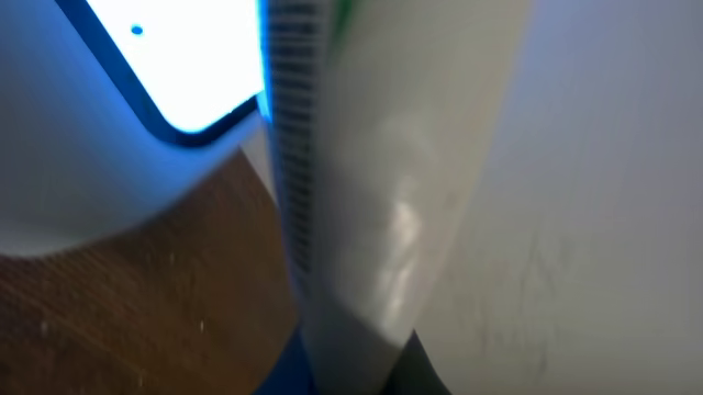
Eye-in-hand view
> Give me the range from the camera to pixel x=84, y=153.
3.5 inches
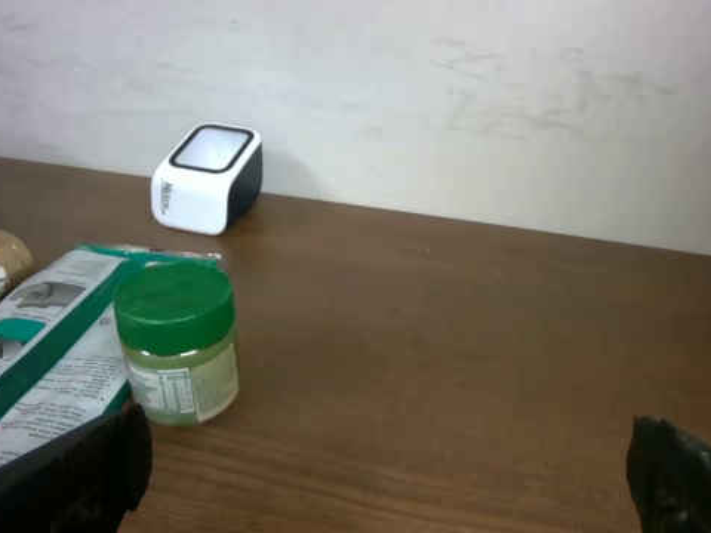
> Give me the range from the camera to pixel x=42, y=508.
2.8 inches
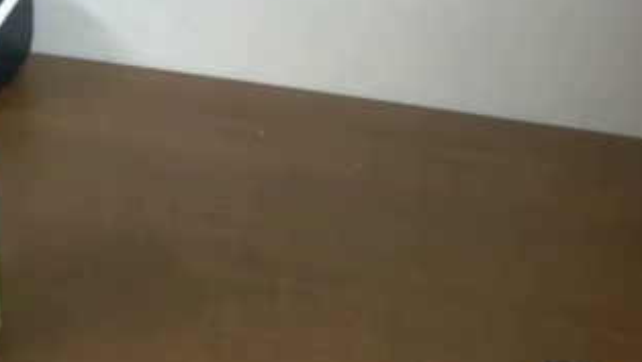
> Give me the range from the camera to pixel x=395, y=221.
18.2 inches
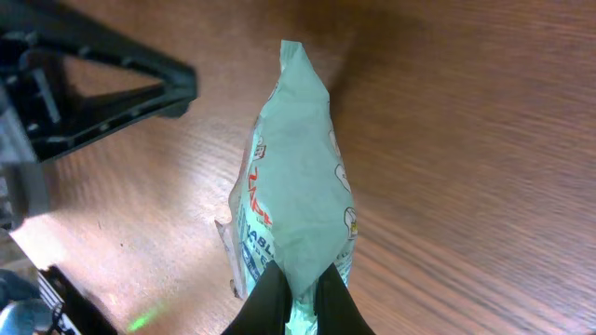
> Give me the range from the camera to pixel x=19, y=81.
4.6 inches
